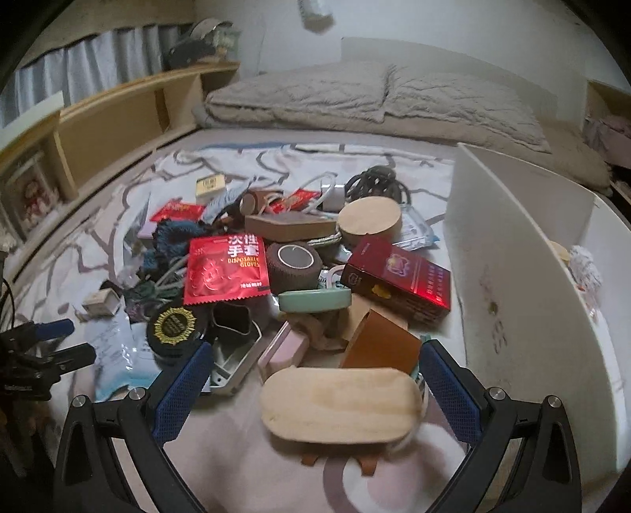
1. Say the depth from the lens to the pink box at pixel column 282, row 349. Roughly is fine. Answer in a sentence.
The pink box at pixel column 282, row 349 is at a depth of 14 centimeters.
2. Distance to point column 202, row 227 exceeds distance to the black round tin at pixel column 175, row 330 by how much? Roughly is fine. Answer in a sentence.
Compared with the black round tin at pixel column 175, row 330, point column 202, row 227 is farther from the lens by 8 centimeters.
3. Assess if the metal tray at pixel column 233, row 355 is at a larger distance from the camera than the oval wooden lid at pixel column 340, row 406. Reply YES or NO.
YES
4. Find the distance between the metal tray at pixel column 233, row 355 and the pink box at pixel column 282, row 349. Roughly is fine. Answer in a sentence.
The estimated distance from the pink box at pixel column 282, row 349 to the metal tray at pixel column 233, row 355 is 4 centimeters.
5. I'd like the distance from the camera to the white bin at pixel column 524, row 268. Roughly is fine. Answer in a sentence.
The distance from the camera to the white bin at pixel column 524, row 268 is 9 centimeters.
